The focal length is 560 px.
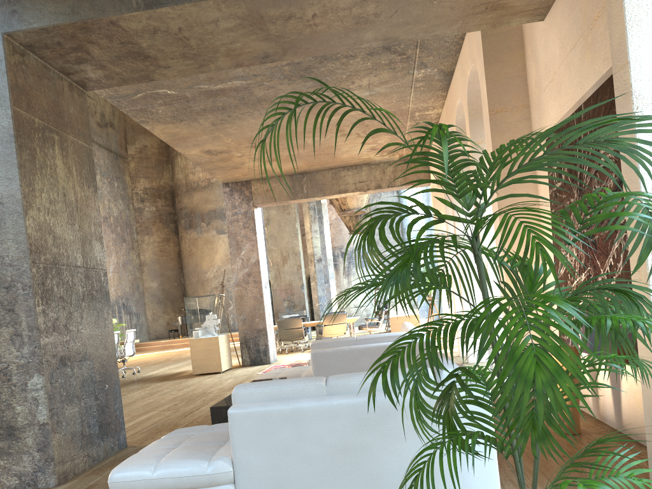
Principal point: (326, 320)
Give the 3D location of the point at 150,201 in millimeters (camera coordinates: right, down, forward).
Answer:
(-8265, -5590, 26363)

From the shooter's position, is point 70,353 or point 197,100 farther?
point 197,100

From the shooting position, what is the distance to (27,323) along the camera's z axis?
13.2 feet

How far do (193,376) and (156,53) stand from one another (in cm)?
724

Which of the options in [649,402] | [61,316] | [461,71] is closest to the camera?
[649,402]

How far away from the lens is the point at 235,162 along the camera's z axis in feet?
33.2

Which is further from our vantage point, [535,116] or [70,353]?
[535,116]

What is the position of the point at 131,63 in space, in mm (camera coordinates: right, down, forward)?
(-1611, -2121, 4633)

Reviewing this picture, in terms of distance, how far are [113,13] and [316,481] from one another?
3.43 m

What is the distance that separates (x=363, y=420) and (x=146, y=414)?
15.7ft

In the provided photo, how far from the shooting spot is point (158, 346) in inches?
918

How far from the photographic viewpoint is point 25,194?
4042 mm

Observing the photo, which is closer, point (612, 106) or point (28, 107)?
point (612, 106)

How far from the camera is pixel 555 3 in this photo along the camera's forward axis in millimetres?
4335

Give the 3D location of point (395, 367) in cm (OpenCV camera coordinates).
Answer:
(21, 14, 170)

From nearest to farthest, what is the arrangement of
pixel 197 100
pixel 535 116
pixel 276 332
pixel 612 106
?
pixel 612 106 → pixel 535 116 → pixel 197 100 → pixel 276 332

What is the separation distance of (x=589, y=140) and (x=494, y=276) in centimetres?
487

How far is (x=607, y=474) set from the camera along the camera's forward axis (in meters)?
3.12

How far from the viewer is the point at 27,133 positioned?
4.14 metres

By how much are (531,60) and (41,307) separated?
183 inches

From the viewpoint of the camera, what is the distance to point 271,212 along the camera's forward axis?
18592mm

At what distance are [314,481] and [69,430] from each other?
2.36 metres

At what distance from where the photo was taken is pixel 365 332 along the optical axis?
1967 centimetres
